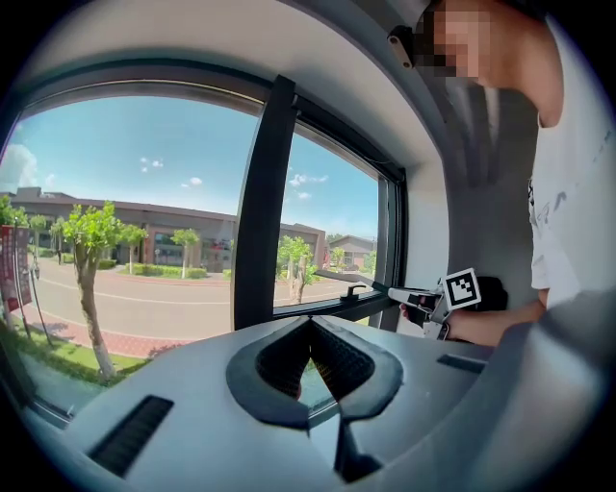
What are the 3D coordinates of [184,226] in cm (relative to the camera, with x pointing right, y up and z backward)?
(-33.4, 5.1, -32.3)

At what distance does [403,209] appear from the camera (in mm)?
851

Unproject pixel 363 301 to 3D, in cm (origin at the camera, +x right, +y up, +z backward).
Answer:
(27.3, -27.9, -66.6)

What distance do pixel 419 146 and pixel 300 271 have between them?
935 mm

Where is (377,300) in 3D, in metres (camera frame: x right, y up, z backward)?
(0.375, -0.298, -0.711)

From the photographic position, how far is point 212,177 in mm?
357

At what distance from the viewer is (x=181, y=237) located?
321 millimetres

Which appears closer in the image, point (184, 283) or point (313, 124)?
point (184, 283)

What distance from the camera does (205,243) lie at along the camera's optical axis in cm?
35.6

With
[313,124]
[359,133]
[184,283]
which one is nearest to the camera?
[184,283]

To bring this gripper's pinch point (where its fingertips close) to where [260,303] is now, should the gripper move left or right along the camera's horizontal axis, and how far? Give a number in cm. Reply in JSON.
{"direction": "left", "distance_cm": 13.6}

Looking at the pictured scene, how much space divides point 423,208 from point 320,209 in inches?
27.33

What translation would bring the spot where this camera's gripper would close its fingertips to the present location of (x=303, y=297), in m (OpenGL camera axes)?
(-0.024, -0.153, -0.441)

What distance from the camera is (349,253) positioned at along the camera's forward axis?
2.256 ft

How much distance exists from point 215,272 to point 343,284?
0.535m

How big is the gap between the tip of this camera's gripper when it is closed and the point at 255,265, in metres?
0.282

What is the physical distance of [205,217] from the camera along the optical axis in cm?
35.4

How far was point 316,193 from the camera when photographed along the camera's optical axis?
0.565 m

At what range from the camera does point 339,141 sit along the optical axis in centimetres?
55.8

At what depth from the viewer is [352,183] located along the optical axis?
671 mm

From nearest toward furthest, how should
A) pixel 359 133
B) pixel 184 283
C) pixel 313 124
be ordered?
pixel 184 283 < pixel 313 124 < pixel 359 133

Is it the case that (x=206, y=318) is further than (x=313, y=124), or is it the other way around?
(x=313, y=124)

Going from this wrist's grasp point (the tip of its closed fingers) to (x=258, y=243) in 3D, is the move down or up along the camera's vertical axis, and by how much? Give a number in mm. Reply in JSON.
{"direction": "up", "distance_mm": 57}

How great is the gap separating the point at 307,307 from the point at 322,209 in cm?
39.2

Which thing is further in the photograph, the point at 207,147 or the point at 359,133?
the point at 359,133

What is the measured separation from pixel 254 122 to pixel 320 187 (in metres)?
0.351

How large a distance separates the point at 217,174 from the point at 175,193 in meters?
0.131
